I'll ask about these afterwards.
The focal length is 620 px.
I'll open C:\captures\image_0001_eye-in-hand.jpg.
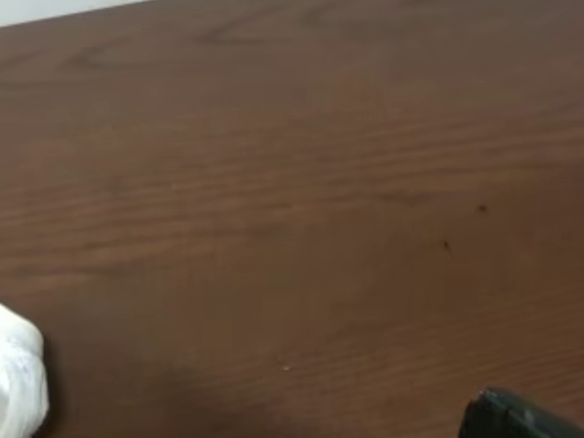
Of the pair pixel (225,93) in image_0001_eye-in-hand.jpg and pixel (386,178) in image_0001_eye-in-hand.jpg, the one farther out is pixel (225,93) in image_0001_eye-in-hand.jpg.
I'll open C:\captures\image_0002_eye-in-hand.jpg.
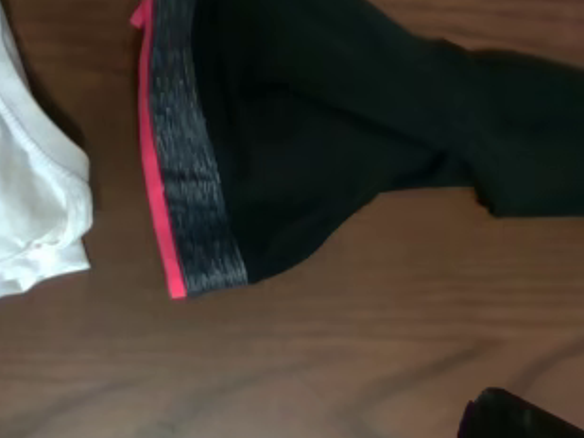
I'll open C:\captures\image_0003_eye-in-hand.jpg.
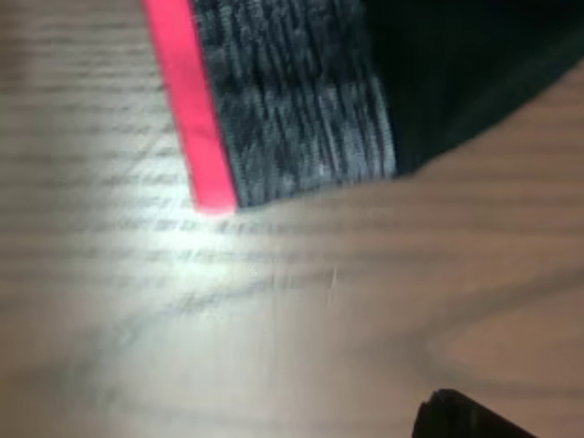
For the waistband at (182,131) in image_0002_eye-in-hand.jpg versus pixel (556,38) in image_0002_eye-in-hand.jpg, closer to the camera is the waistband at (182,131) in image_0002_eye-in-hand.jpg.
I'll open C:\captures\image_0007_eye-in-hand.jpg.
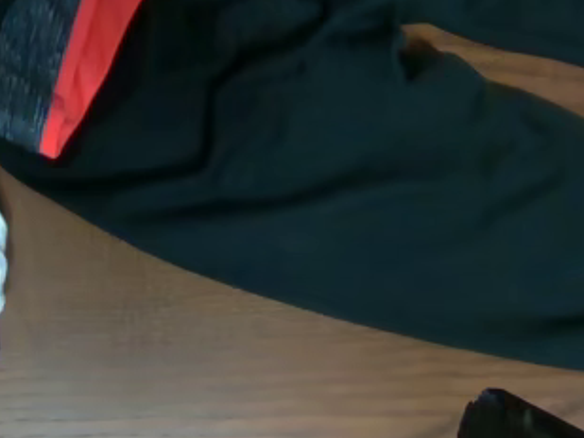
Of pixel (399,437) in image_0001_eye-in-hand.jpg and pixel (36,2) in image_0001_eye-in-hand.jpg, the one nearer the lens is pixel (399,437) in image_0001_eye-in-hand.jpg.
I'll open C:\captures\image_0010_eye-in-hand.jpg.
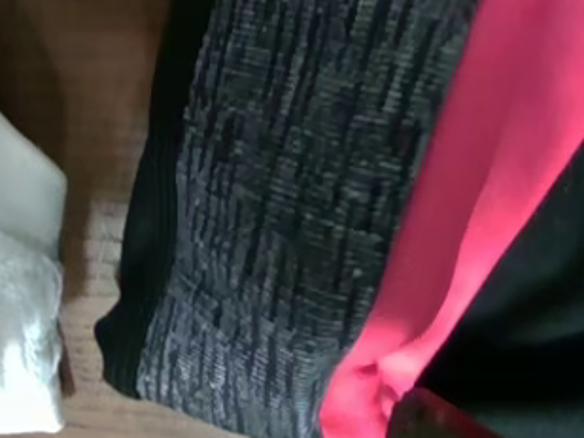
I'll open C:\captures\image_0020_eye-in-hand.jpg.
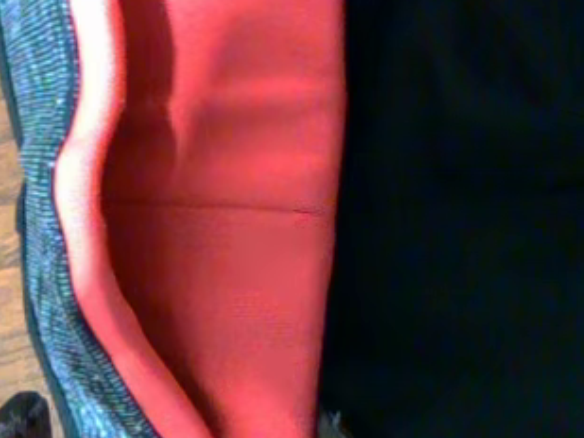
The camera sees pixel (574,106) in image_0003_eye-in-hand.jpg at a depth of 17.8 centimetres.
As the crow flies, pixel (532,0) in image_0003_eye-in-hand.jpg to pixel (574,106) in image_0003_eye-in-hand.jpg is 4.0 centimetres.
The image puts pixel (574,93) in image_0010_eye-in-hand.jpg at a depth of 9.3 centimetres.
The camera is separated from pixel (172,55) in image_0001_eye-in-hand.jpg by 50.0 centimetres.
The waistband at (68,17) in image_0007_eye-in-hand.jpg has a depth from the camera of 31.6 centimetres.
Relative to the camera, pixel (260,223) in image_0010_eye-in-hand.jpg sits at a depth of 9.2 centimetres.
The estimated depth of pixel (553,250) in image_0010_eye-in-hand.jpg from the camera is 11.7 centimetres.
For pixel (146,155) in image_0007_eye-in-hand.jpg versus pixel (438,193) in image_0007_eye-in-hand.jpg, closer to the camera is pixel (146,155) in image_0007_eye-in-hand.jpg.
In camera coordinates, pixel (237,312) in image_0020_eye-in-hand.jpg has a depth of 9.1 centimetres.
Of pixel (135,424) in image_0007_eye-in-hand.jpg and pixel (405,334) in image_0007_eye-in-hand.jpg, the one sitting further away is pixel (405,334) in image_0007_eye-in-hand.jpg.
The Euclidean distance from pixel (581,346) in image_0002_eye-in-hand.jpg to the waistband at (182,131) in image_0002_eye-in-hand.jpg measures 27.9 centimetres.
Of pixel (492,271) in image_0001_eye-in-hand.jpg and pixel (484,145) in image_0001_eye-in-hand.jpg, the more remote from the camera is pixel (484,145) in image_0001_eye-in-hand.jpg.
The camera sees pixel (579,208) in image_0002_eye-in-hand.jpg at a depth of 41.9 centimetres.
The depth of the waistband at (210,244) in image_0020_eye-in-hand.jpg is 9.1 centimetres.
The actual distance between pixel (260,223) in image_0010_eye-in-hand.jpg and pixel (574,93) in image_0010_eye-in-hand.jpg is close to 4.7 centimetres.
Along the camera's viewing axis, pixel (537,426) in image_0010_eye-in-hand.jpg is 12.6 centimetres out.
